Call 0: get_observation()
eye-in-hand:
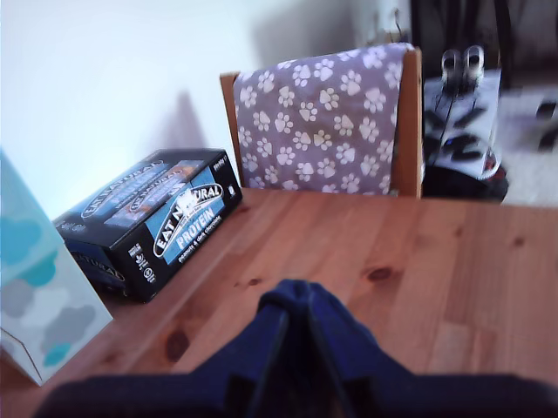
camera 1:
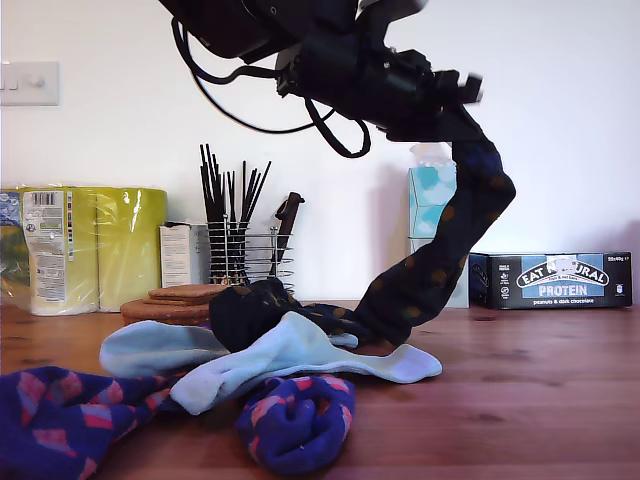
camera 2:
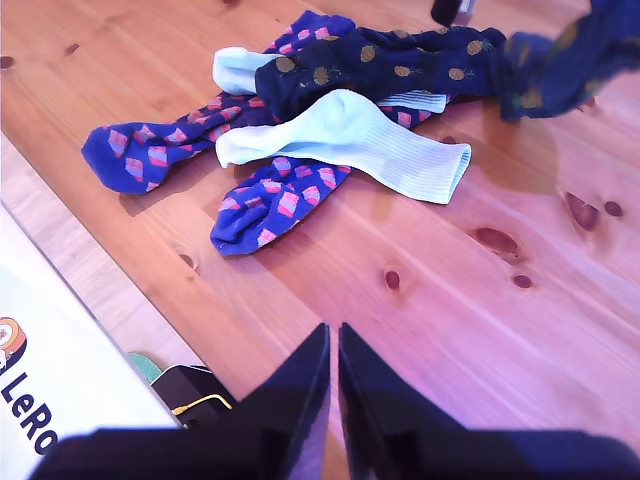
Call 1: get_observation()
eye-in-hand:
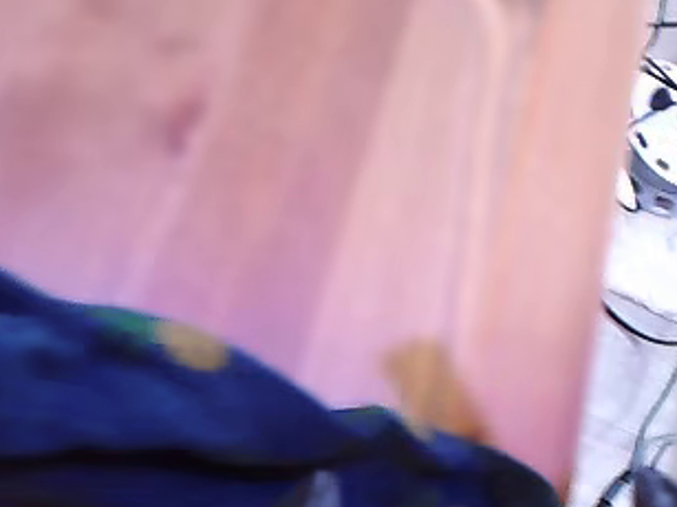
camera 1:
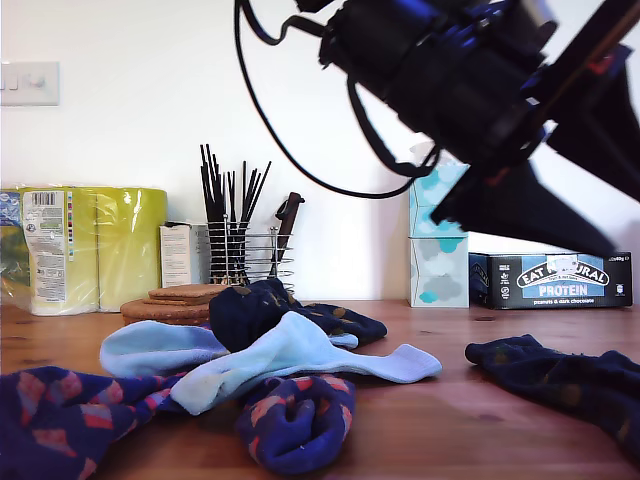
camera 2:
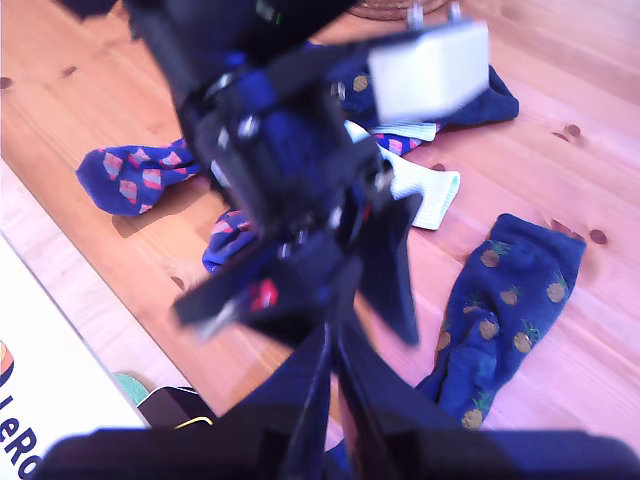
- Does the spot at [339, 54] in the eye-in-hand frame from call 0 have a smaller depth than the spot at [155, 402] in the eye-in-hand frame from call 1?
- no
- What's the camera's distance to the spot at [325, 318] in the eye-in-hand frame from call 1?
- about 26.8 centimetres
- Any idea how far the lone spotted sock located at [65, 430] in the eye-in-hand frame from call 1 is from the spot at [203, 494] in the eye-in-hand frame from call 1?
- about 3.5 centimetres
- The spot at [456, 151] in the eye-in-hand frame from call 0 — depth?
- about 126.5 centimetres
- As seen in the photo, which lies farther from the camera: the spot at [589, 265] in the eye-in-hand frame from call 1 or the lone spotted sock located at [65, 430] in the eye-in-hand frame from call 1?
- the spot at [589, 265] in the eye-in-hand frame from call 1
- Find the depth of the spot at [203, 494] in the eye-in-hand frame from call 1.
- about 21.9 centimetres
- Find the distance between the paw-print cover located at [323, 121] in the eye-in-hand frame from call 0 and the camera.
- about 61.0 centimetres
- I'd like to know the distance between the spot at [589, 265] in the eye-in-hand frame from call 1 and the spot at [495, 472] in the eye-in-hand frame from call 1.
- about 8.7 centimetres
